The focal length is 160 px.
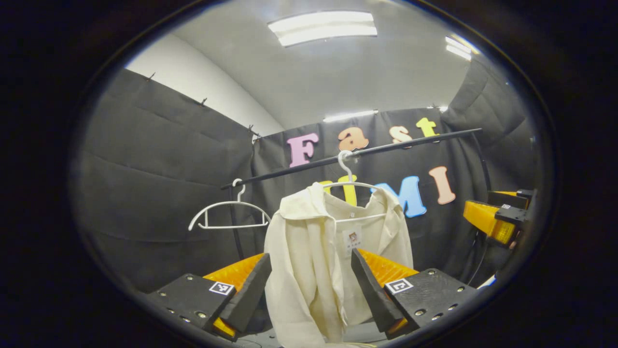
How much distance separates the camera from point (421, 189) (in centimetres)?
81.5

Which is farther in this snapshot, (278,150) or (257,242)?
(278,150)

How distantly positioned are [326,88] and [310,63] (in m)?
0.689

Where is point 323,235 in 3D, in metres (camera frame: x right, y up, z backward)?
(0.032, -0.137, -0.296)

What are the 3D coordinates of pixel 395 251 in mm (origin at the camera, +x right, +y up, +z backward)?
(255, -249, -352)

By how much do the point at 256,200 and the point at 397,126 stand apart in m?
1.324

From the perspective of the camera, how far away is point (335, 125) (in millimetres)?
1344

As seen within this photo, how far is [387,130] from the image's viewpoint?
1.065 meters

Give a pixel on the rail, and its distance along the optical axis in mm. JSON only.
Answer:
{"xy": [357, 153], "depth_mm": 415}

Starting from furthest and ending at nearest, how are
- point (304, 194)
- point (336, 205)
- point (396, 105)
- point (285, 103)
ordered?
1. point (285, 103)
2. point (396, 105)
3. point (336, 205)
4. point (304, 194)

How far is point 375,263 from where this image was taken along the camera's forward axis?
0.361ft

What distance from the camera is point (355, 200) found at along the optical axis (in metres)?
0.996

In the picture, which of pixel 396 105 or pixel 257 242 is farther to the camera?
pixel 396 105

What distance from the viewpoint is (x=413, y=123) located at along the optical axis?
962 millimetres

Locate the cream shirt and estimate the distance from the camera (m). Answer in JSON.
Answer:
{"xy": [333, 251], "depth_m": 0.267}

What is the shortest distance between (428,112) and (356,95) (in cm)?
200.3

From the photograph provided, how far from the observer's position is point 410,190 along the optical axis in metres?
0.861

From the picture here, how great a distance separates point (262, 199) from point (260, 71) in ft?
8.830

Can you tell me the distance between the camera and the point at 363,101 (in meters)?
2.623
